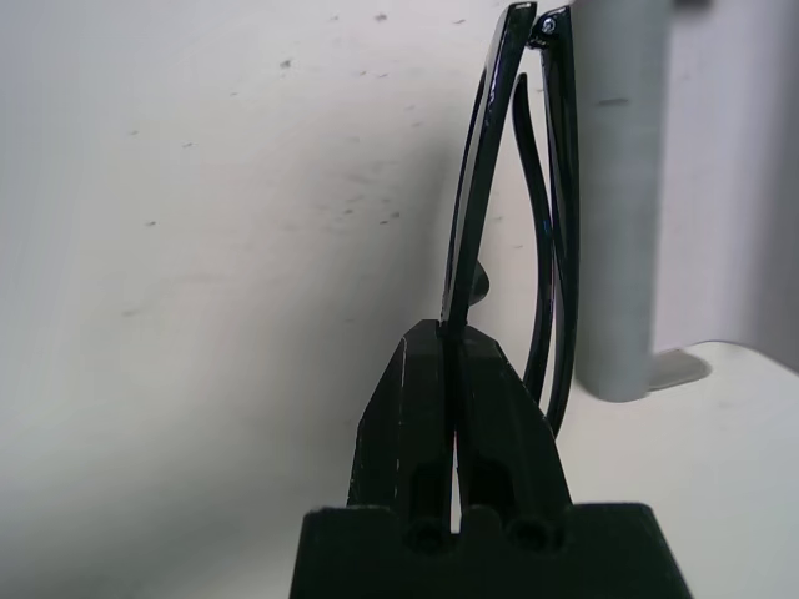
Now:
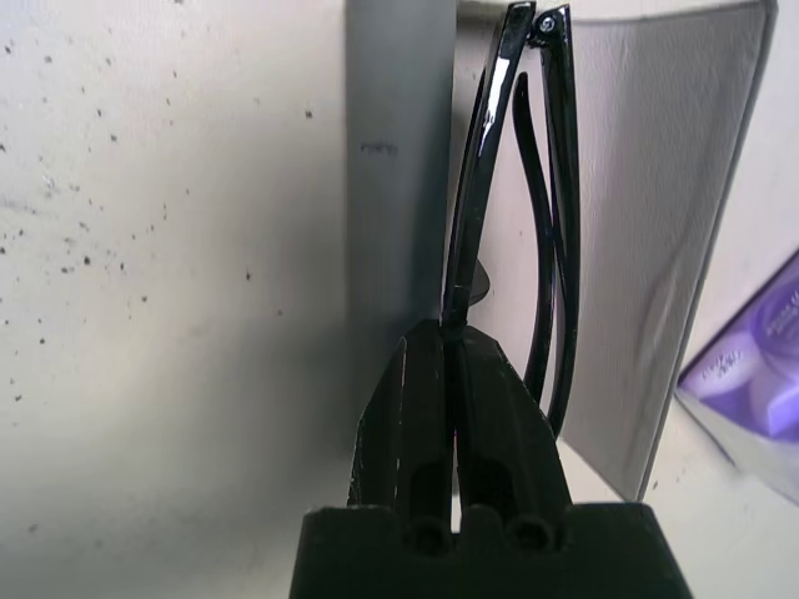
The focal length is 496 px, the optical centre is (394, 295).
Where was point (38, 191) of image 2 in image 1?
[370, 165]
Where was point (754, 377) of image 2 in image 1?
out of view
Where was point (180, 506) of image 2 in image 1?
hidden
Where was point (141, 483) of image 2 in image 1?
hidden
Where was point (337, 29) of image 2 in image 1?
hidden
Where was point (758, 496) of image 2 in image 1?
out of view
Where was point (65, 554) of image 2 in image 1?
hidden
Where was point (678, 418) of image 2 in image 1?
out of view
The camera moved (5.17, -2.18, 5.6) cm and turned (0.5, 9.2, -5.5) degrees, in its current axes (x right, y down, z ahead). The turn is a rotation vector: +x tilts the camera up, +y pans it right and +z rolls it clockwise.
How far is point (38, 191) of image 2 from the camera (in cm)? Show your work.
Match in image 1: (370, 165)
Lens distortion: small
Corrected for the turn = (370, 165) rotated by (-0.5, -9.2, 5.5) degrees = (302, 162)
Parallax in x = 302 - 38 = 264 px
Pixels from centre = 302 - 394 = -92 px
Depth = (focal length · move right - pixels from centre · move ahead) / parallax = (496 · 5.17 - (-92) · 5.6) / 264 = (2564.32 - (-515.2)) / 264 = 3079.52 / 264 = 11.7 cm
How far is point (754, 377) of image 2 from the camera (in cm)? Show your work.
Match in image 1: out of view, so can't triangulate
Estimated depth ≈ 20.5 cm
